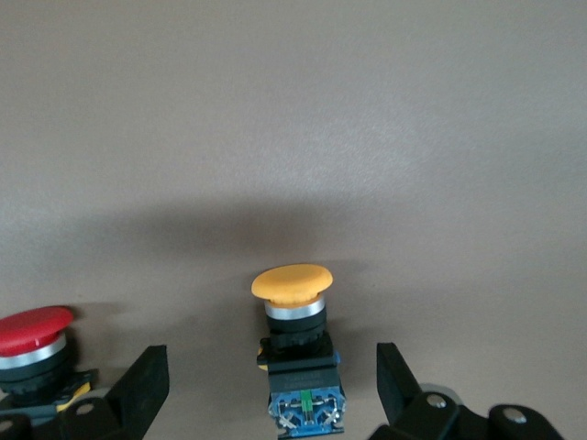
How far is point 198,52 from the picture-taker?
0.184 metres

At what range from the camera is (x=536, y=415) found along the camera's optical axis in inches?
3.72

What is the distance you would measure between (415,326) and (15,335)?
203 millimetres

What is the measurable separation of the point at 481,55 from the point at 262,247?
0.512ft

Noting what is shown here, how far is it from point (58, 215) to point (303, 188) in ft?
0.432

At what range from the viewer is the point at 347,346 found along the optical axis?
199mm

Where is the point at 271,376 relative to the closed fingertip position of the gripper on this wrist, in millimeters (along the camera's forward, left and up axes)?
(7, 1, -15)

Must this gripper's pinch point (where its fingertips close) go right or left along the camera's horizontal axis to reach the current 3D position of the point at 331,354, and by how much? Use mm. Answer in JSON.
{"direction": "right", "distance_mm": 28}

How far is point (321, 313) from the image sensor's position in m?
0.178

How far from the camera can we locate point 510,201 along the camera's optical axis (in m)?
0.194

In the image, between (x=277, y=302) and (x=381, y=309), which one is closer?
(x=277, y=302)

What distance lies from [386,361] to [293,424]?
73 millimetres

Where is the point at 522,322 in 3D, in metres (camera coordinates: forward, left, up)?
(0.200, -0.129, -0.057)

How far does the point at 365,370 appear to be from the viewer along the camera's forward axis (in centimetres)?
20.1

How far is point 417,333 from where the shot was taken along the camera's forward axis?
0.199 metres

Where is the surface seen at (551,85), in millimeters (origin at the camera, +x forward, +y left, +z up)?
(190, -138, 73)

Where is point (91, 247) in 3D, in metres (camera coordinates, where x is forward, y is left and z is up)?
(0.190, 0.110, -0.014)

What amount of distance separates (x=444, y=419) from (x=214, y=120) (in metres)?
0.163

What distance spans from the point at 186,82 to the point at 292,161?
69 mm

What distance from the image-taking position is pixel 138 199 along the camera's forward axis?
0.189m

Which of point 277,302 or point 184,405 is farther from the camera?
point 184,405

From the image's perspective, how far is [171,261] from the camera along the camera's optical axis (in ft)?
0.629

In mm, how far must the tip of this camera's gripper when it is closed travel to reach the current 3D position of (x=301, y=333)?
17

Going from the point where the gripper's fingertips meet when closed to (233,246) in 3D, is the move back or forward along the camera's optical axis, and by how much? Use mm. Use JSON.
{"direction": "forward", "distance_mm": 29}
